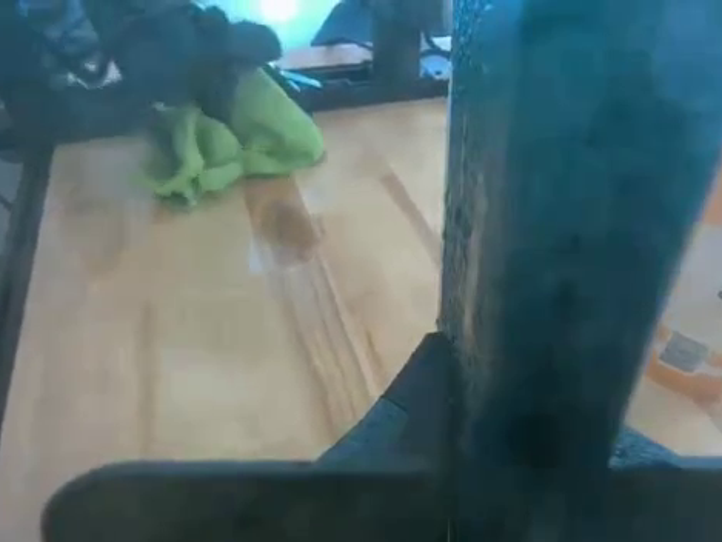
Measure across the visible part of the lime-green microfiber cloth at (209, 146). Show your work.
Real size ~ 15.0 cm
Opposite edges: (146, 172), (300, 110)
Apparent size = sqrt((300 - 146)**2 + (172 - 110)**2) = 166 px
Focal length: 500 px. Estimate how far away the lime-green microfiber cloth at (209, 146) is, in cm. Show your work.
Depth = focal length * real size / apparent size = 500 * 15.0 / 166 = 45.2 cm
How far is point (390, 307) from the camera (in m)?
0.36
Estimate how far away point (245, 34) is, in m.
0.40
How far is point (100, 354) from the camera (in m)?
0.31
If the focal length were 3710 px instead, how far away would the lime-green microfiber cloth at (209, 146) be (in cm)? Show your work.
Depth = focal length * real size / apparent size = 3710 * 15.0 / 166 = 335.2 cm
